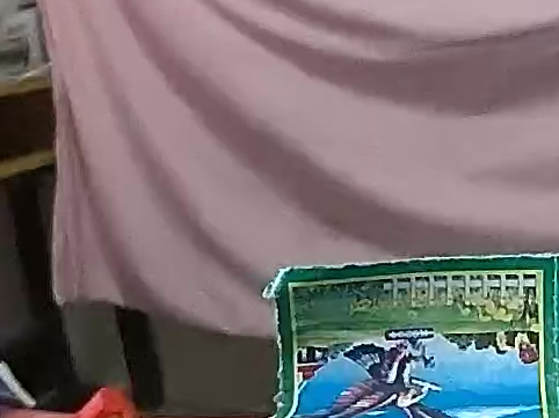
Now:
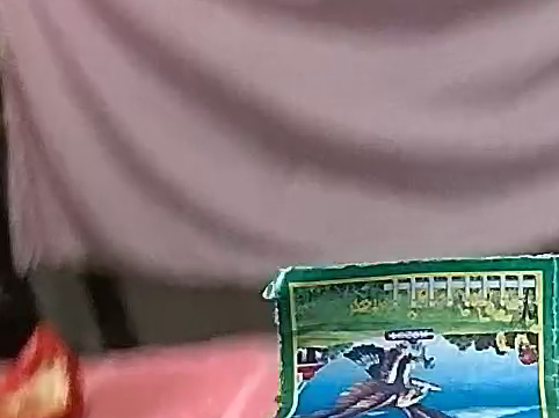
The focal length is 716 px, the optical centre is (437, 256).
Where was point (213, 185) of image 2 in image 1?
[257, 241]
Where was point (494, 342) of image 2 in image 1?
moved
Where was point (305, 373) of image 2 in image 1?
moved
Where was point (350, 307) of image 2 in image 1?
moved
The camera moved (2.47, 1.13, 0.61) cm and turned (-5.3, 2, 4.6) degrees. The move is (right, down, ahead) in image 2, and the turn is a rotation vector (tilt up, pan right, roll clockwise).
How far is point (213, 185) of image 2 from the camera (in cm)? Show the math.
Same point in image 1: (257, 241)
Lens distortion: too large to triangulate
Depth ≈ 109.0 cm
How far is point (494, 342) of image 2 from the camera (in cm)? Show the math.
Same point in image 1: it moved, so can't triangulate
Depth ≈ 12.7 cm
